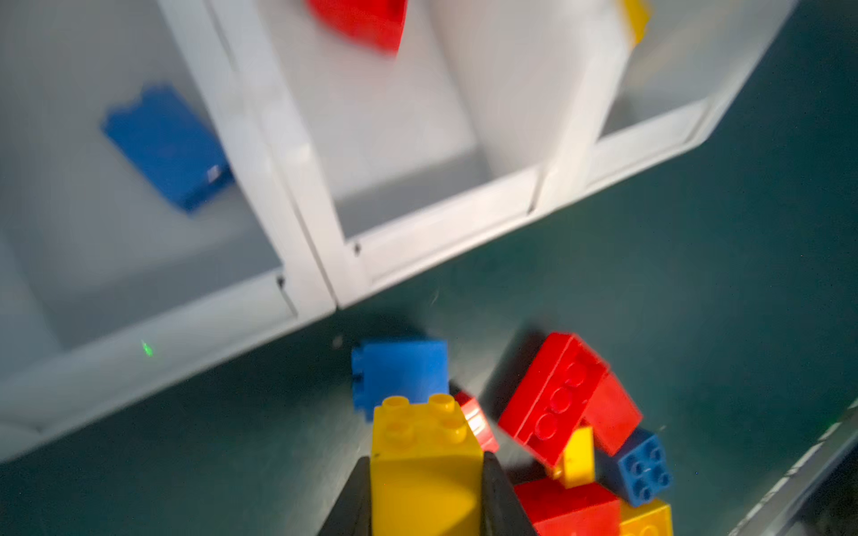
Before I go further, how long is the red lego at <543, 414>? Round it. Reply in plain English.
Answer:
Based on the photo, the length of the red lego at <543, 414> is estimated at 6 centimeters.
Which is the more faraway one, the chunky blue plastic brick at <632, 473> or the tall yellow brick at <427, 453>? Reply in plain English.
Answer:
Checking the chunky blue plastic brick at <632, 473> against the tall yellow brick at <427, 453>, the farther from the camera turns out to be the chunky blue plastic brick.
